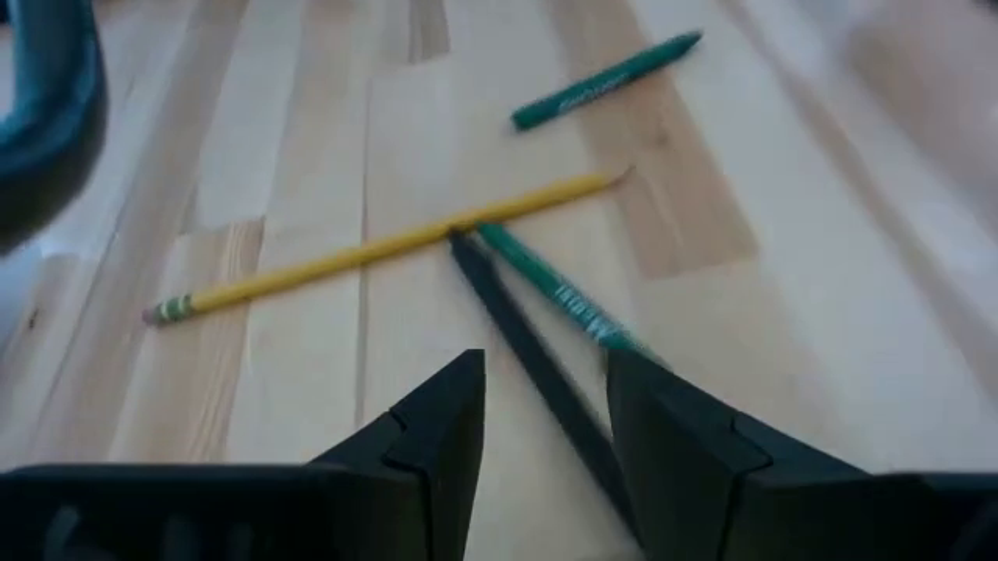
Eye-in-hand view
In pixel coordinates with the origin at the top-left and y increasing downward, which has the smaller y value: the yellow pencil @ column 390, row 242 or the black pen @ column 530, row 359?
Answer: The yellow pencil.
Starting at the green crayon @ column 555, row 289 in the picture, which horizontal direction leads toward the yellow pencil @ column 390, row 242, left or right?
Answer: Left.
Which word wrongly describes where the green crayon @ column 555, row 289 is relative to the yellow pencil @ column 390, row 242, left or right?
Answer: Left.
